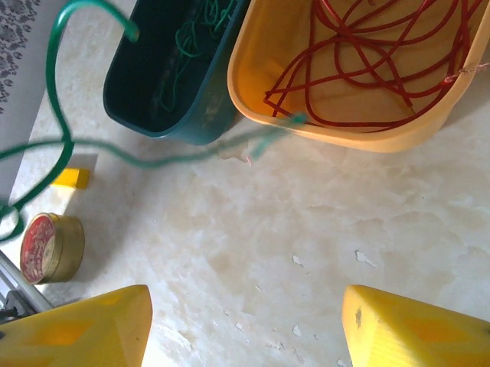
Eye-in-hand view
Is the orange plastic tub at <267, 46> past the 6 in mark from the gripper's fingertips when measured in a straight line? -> yep
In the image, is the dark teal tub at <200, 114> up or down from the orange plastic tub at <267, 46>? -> down
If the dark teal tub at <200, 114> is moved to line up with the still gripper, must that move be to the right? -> yep
